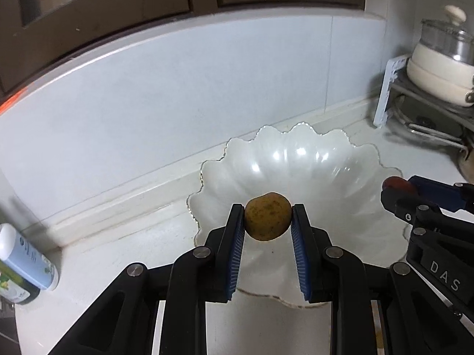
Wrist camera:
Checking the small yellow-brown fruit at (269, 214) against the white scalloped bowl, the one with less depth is the small yellow-brown fruit.
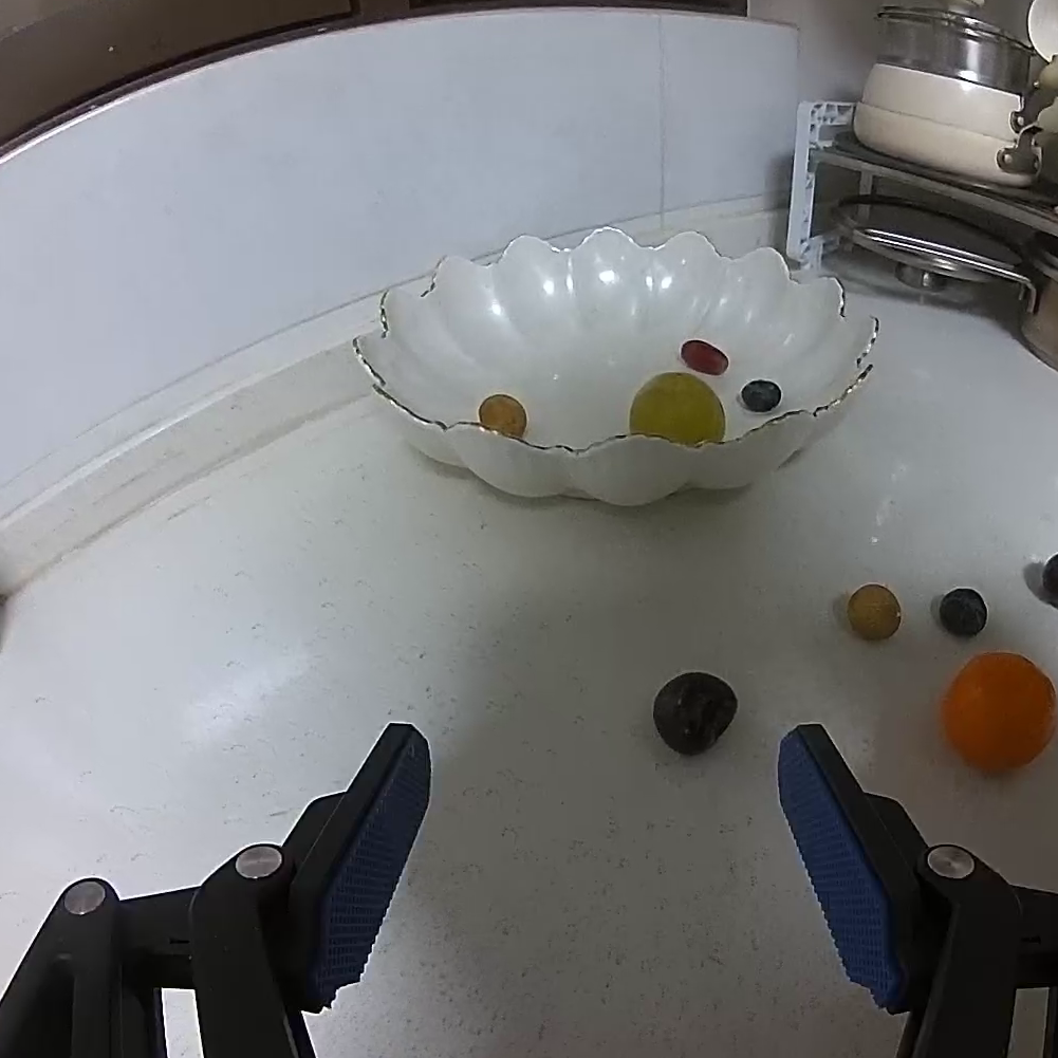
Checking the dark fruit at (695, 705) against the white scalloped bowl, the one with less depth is the dark fruit.
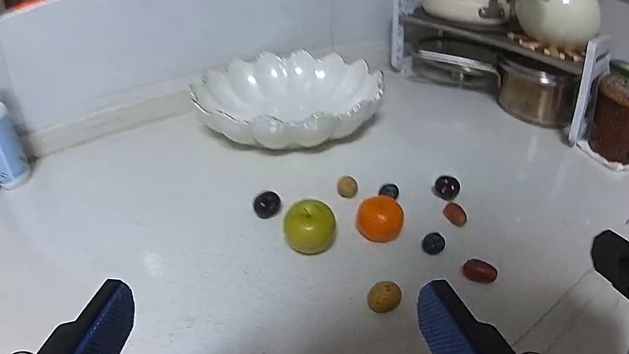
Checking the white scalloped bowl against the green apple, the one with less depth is the green apple.
